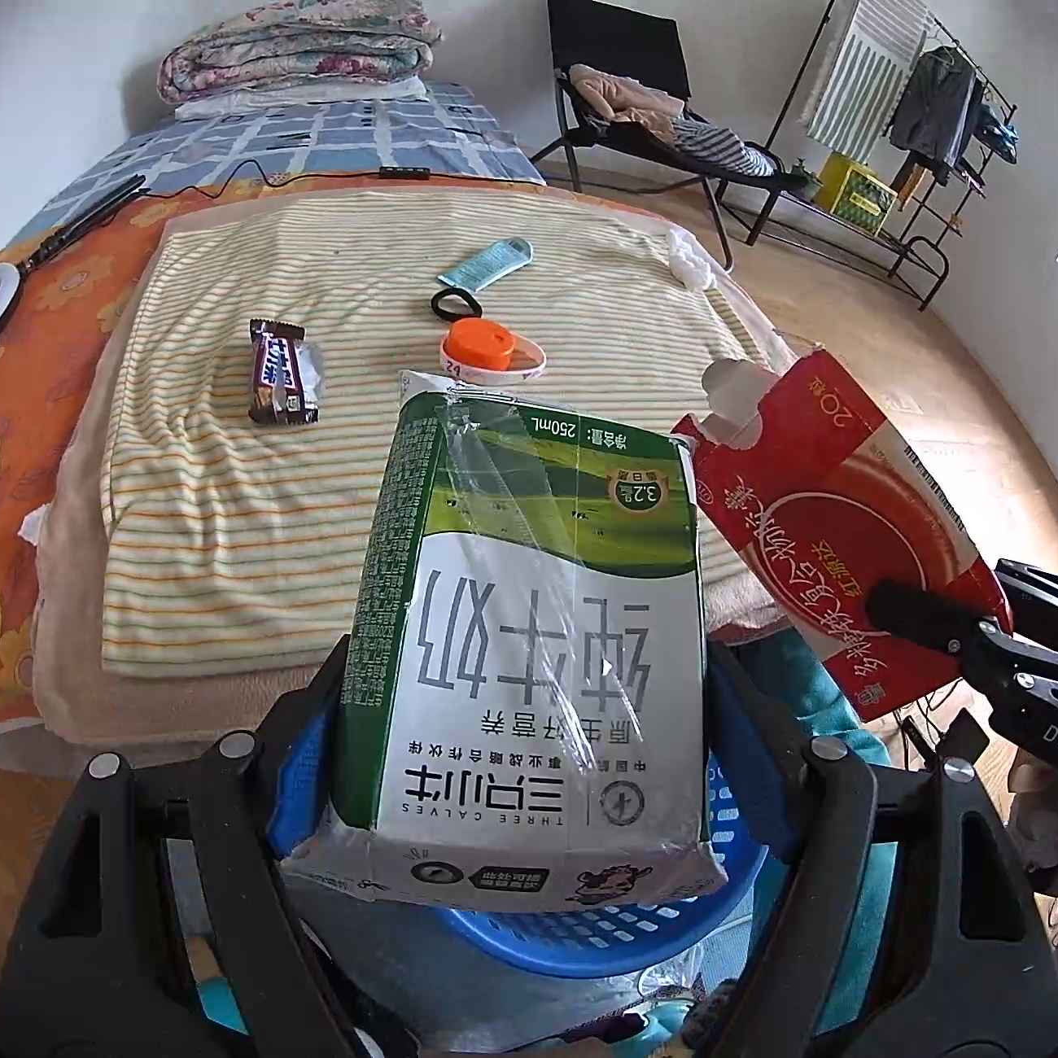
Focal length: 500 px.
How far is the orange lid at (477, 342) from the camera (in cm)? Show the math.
Real size ~ 4.3 cm
Opposite edges: (448, 333), (512, 353)
Size in pixels = sqrt((512 - 448)**2 + (353 - 333)**2) = 67 px
Depth = focal length * real size / size in pixels = 500 * 4.3 / 67 = 32.1 cm
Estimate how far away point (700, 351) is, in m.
0.415
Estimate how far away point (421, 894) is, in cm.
6.9
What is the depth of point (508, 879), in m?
0.068
